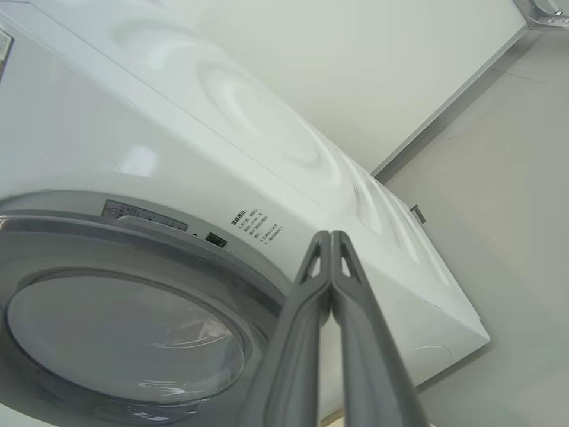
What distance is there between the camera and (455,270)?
564 mm

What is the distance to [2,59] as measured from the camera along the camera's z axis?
0.241 m

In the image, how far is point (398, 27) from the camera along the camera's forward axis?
2.319 feet

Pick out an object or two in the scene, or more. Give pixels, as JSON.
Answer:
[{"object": "door", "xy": [119, 332]}]

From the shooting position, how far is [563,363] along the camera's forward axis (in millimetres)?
326

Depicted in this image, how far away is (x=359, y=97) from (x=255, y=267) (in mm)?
656

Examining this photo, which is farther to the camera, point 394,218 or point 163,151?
point 394,218

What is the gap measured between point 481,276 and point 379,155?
48.4cm

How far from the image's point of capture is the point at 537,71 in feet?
2.223

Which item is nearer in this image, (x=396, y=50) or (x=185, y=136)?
(x=185, y=136)

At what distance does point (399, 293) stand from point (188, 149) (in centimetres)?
29.1

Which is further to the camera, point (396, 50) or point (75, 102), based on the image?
point (396, 50)

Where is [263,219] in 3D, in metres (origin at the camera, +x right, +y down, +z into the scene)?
(-0.021, 0.006, 0.306)

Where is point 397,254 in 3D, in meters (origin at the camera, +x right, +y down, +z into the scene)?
(0.164, 0.058, 0.409)

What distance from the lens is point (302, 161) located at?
0.436 meters

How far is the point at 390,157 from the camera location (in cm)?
88.3

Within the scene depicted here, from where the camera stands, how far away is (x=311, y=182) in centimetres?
38.8

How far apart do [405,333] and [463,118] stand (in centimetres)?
72.1
